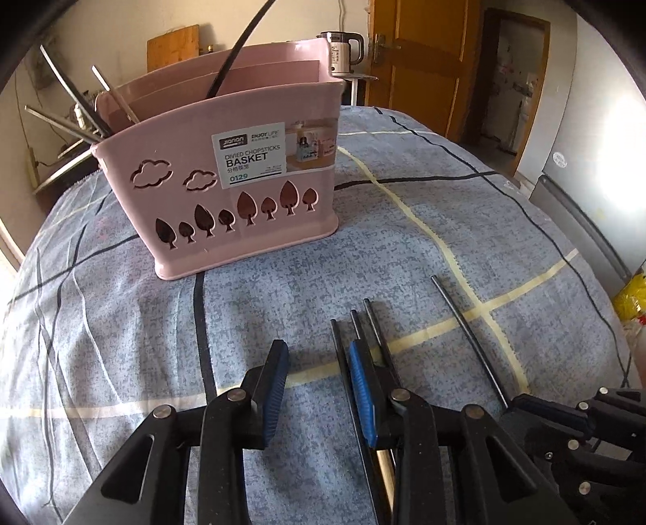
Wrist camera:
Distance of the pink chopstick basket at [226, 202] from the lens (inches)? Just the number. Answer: 5.5
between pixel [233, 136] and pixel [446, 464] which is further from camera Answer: pixel [233, 136]
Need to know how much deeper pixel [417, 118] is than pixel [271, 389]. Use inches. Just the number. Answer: 47.9
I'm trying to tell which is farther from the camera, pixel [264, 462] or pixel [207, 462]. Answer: pixel [264, 462]
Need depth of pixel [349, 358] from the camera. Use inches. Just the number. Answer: 4.6
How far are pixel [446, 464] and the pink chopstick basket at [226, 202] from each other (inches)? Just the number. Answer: 7.4
